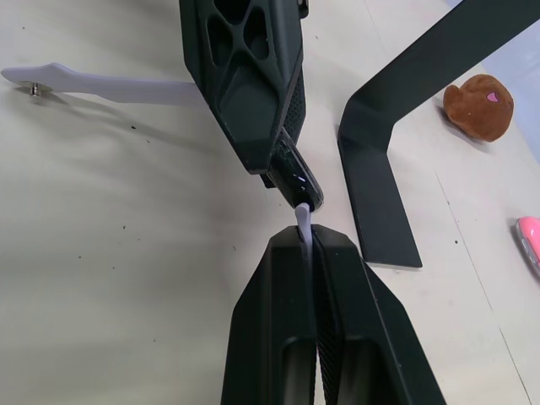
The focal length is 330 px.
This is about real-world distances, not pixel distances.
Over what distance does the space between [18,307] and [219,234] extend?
75 millimetres

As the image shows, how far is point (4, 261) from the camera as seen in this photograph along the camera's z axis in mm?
100

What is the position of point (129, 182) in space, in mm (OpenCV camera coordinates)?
(-58, -7, 135)

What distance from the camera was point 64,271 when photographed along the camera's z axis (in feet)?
0.356

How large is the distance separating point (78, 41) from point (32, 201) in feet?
0.273

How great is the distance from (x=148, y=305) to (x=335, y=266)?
0.079m

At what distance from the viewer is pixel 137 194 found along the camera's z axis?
134 mm

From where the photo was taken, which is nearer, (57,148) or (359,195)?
(57,148)

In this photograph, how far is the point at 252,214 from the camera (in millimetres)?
163

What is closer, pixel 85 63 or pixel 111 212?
pixel 111 212

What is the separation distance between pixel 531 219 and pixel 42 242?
44.1 cm

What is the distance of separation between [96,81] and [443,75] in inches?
7.61

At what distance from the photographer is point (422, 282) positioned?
223 mm

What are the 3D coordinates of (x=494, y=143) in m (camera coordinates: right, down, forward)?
(0.326, -0.084, 0.470)

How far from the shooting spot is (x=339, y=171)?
8.88 inches

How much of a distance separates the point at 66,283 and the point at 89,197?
33 mm

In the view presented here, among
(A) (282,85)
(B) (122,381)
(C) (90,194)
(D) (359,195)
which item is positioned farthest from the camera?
(D) (359,195)

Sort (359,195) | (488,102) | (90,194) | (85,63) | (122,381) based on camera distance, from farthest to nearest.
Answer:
(488,102)
(359,195)
(85,63)
(90,194)
(122,381)

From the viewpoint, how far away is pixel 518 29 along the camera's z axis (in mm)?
170

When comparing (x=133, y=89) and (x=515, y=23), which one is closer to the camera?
(x=133, y=89)

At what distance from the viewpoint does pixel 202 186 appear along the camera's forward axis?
0.505 feet

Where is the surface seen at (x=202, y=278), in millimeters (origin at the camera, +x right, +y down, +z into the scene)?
(-28, 32, 134)

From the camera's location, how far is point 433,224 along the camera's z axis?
0.872 feet
